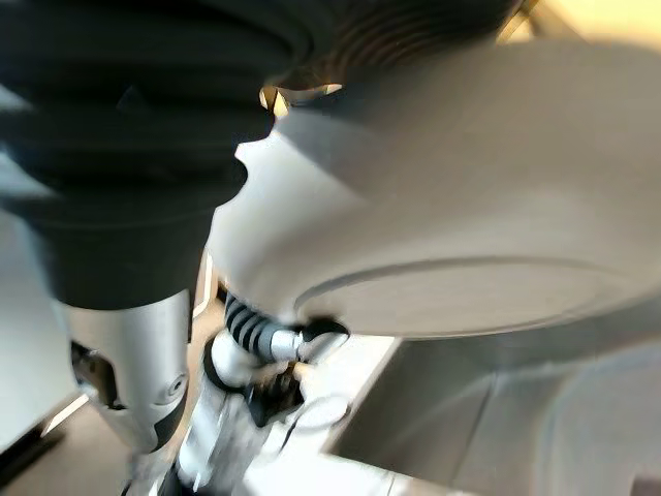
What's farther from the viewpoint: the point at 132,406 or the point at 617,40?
The point at 132,406.
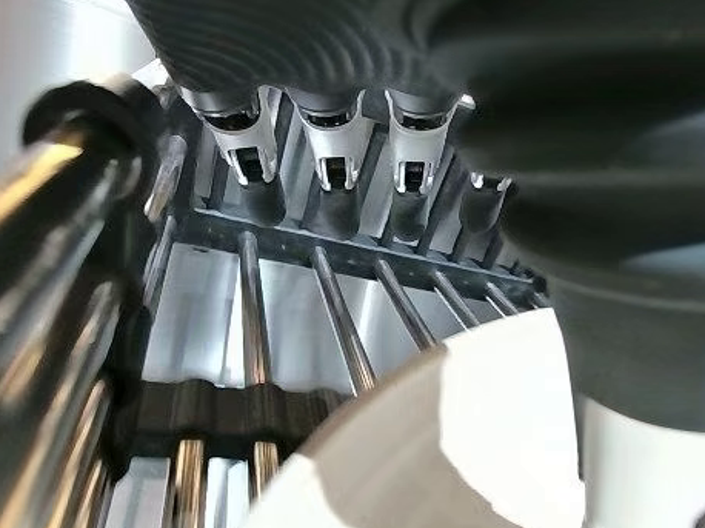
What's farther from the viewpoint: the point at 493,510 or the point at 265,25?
The point at 493,510.
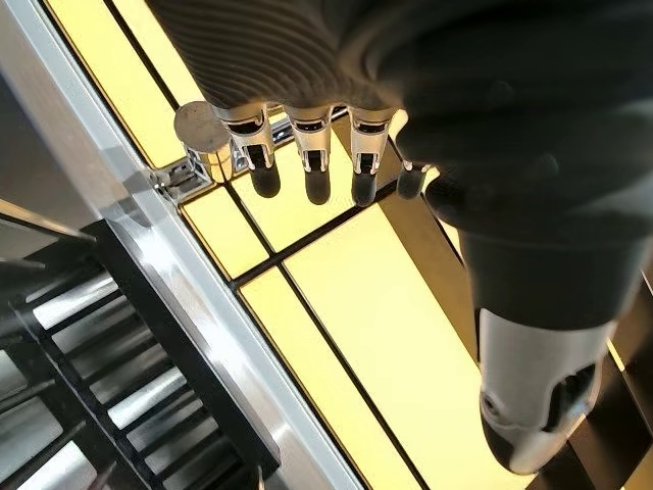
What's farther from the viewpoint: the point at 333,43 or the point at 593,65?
The point at 333,43.
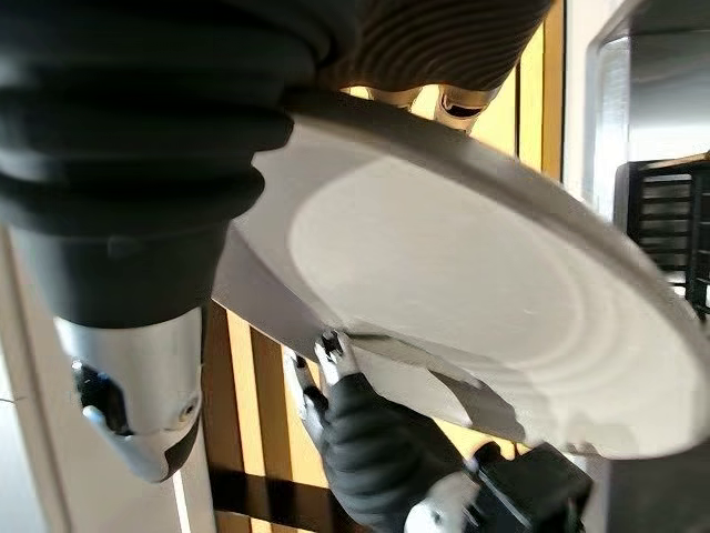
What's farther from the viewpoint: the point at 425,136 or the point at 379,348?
The point at 379,348.
